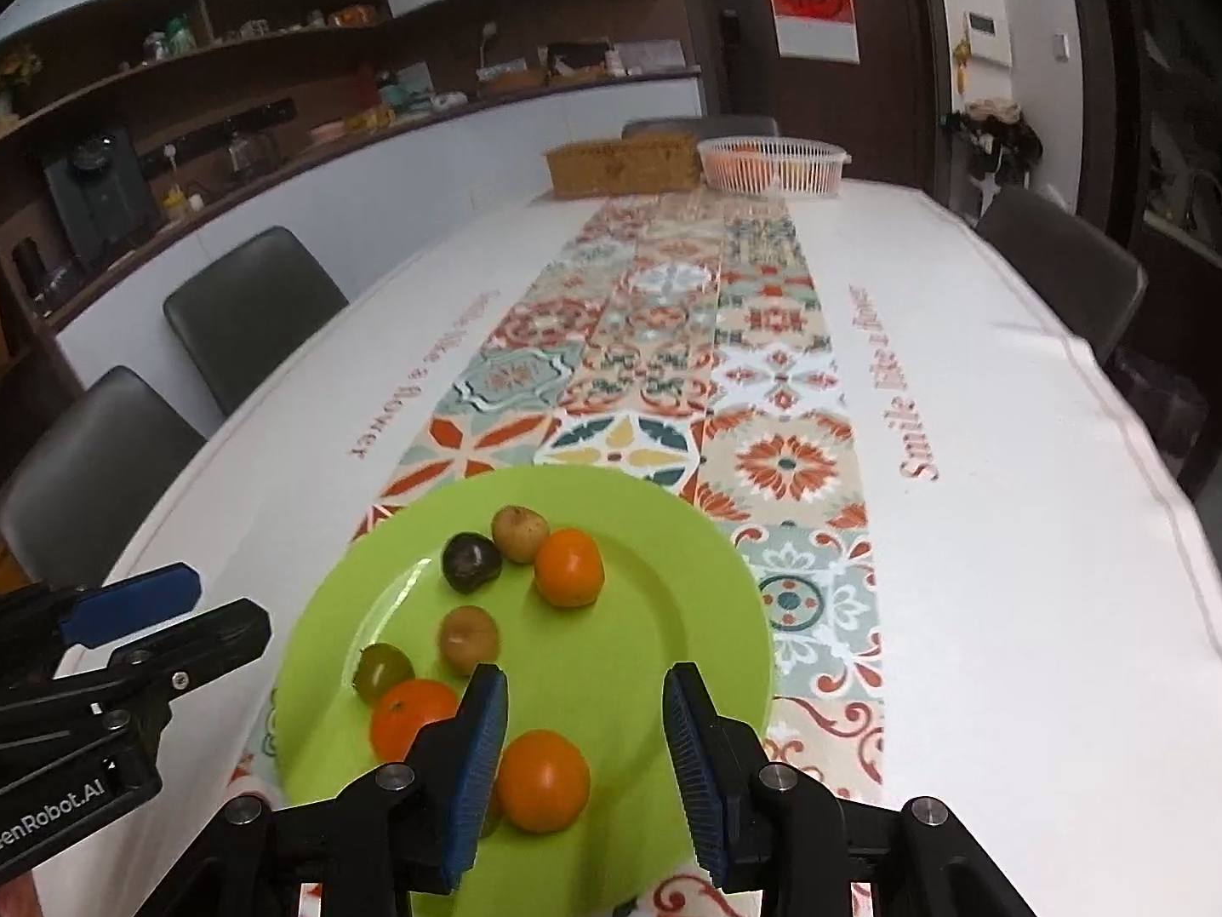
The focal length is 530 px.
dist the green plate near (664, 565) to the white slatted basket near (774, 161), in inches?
30.2in
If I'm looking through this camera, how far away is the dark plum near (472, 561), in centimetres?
23.7cm
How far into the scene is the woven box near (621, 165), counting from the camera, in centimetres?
72.4cm
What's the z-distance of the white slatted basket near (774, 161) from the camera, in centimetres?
62.7cm
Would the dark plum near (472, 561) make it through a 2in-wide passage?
yep
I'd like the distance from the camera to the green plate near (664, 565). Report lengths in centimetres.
22.7cm
